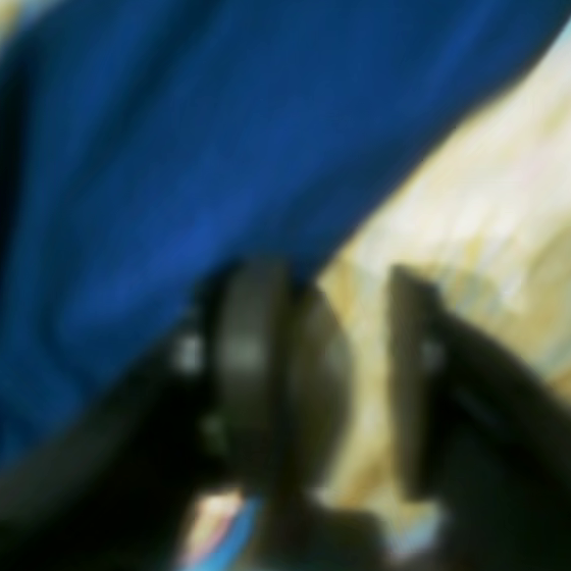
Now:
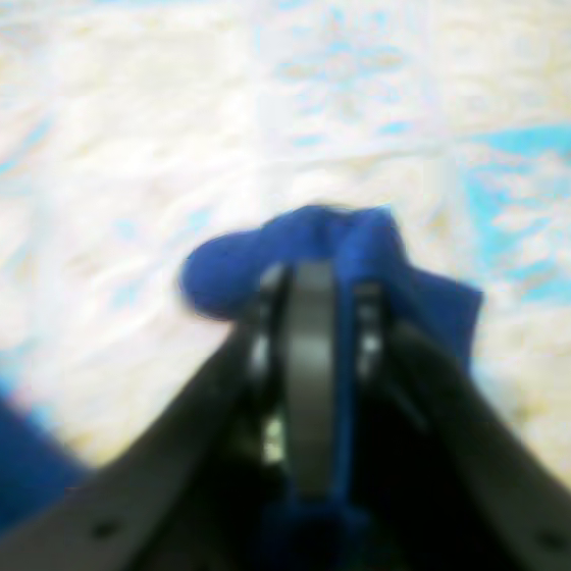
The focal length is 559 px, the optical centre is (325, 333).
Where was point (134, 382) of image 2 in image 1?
out of view
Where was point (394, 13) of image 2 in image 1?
out of view
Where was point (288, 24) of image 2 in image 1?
out of view
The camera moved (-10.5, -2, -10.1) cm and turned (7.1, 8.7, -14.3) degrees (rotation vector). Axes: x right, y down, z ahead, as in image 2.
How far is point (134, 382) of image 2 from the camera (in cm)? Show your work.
Match in image 1: out of view, so can't triangulate
Depth by eye ≈ 22.4 cm
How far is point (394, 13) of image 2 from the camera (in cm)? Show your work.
Match in image 1: out of view, so can't triangulate
Depth by eye ≈ 27.2 cm
